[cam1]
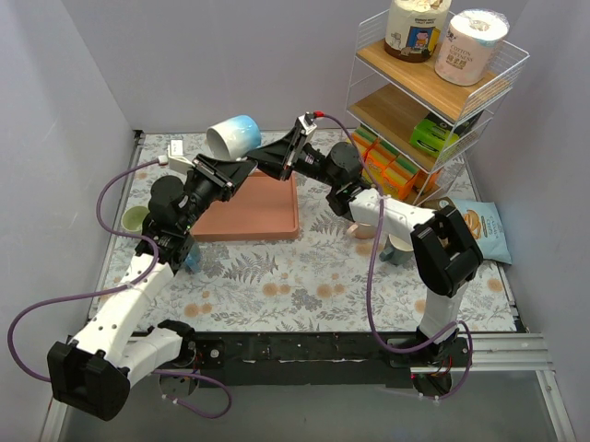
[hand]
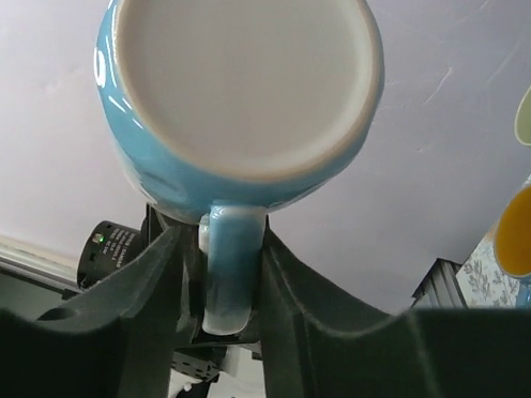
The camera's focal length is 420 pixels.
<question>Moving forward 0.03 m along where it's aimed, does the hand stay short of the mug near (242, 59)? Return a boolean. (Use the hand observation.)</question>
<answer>false</answer>
